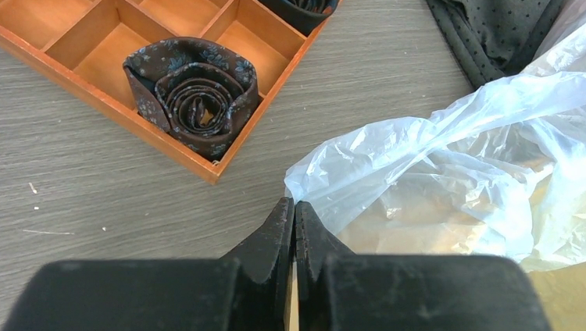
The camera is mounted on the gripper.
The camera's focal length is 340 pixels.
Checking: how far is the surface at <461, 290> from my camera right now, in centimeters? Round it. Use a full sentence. The surface at <461, 290> sits 3 cm from the camera.
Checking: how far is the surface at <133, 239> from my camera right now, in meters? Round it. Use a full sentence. Seen from the camera, the surface at <133, 239> lies at a depth of 0.31 m.
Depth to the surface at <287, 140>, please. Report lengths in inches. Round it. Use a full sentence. The distance between the lens and the surface at <287, 140> is 15 in.
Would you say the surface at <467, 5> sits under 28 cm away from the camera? nope
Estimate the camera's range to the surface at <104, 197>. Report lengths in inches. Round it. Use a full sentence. The distance between the lens and the surface at <104, 197> is 12 in.
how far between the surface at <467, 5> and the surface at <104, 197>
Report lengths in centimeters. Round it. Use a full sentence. The direct distance between the surface at <467, 5> and the surface at <104, 197> works out to 50 cm.
